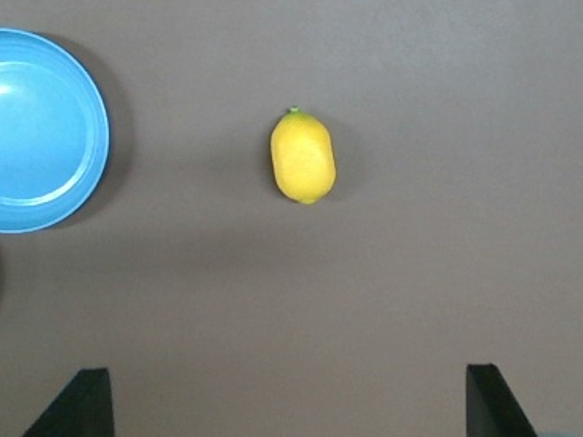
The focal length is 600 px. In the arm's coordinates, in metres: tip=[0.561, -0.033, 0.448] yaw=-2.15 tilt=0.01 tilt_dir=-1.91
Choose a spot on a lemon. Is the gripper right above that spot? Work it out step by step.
Lemon: at (303, 167)
Spot straight below the gripper: (307, 172)
Gap right in the image ≈ -0.003 m
Gap up in the image ≈ 0.005 m
Image right, in the arm's axes = (cos(yaw), sin(yaw)) = (cos(-2.15), sin(-2.15)) = (-0.547, -0.837)
Image up, in the arm's axes = (-sin(yaw), cos(yaw)) = (0.837, -0.547)
Move = gap right · image right + gap up · image up = -0.003 · (-0.547, -0.837) + 0.005 · (0.837, -0.547) = (0.006, 0.000) m
Goal = tip + move = (0.561, -0.033) + (0.006, 0.000) = (0.567, -0.033) m
Length of the move = √(0.006² + 0.000²) = 0.006 m
Lined up (within 0.02 m)? 0.006 < 0.02, so yes
